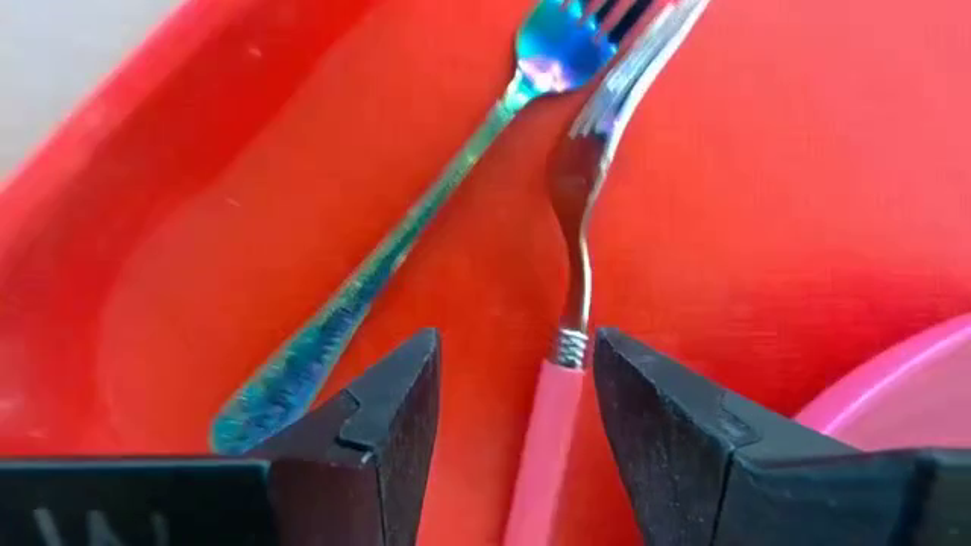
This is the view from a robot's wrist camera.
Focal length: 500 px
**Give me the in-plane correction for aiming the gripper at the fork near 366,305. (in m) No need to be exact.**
left 0.04 m / up 0.00 m

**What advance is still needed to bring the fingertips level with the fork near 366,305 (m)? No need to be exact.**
0.02 m

